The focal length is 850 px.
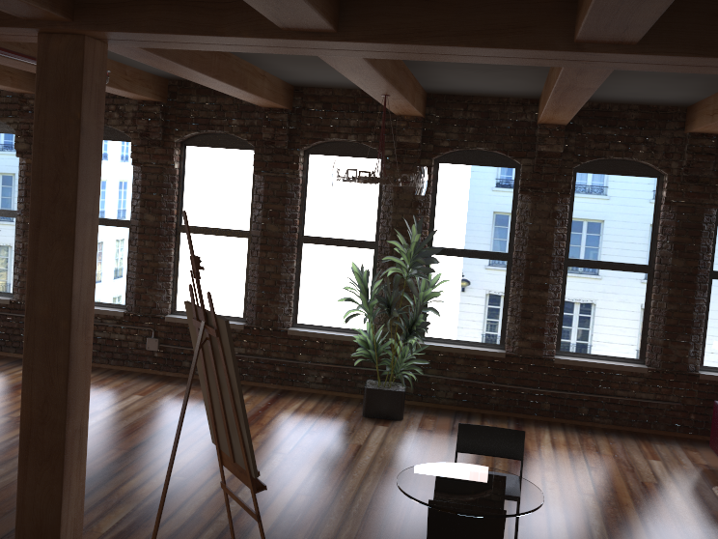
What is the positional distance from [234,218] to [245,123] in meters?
1.12

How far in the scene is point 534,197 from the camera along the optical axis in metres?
9.06

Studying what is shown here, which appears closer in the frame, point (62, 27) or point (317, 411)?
point (62, 27)

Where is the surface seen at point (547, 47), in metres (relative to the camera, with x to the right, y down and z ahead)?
(0.93, -1.09, 4.20)

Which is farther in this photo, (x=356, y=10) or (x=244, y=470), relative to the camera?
(x=244, y=470)

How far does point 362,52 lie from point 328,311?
17.5 feet

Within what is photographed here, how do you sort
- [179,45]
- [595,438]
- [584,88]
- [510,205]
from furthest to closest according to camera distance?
[510,205] → [595,438] → [584,88] → [179,45]

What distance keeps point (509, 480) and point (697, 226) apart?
17.7ft

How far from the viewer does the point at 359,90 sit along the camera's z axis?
9236 mm

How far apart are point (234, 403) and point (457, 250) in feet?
16.2

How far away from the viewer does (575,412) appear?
9180 millimetres

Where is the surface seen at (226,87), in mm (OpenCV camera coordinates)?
(-1162, -1594, 7434)

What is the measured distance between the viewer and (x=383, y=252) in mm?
9424

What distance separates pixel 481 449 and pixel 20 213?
23.3 feet

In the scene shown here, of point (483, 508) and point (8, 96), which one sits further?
point (8, 96)

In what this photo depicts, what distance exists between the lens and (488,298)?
9404 millimetres

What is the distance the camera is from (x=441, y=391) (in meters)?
9.40

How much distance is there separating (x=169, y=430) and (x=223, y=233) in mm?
2765

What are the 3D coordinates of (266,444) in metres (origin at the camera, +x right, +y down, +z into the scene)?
(-0.82, 1.56, 7.64)

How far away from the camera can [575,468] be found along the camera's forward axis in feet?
25.1

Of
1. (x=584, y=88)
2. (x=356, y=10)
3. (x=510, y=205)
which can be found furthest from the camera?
(x=510, y=205)

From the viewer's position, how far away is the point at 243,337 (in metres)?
9.73

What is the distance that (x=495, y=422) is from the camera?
900 cm
